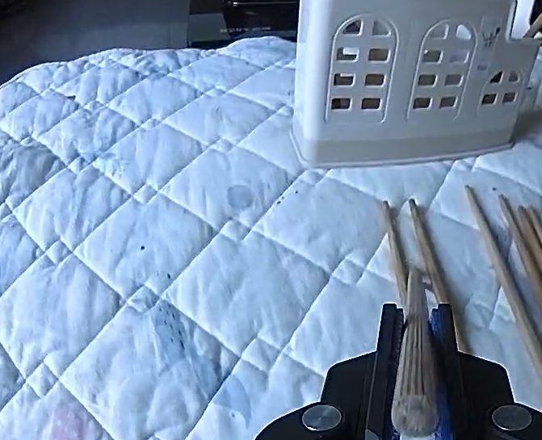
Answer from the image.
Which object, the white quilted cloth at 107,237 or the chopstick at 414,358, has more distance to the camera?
The white quilted cloth, it's more distant.

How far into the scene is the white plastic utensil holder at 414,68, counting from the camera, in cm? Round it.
It's about 33 centimeters away.

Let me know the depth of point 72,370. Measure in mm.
The depth is 248 millimeters.

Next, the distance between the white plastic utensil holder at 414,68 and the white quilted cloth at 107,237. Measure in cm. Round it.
Looks like 24 centimeters.

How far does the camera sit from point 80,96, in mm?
That's 473 millimeters.

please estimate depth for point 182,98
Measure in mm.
466 millimeters from the camera.

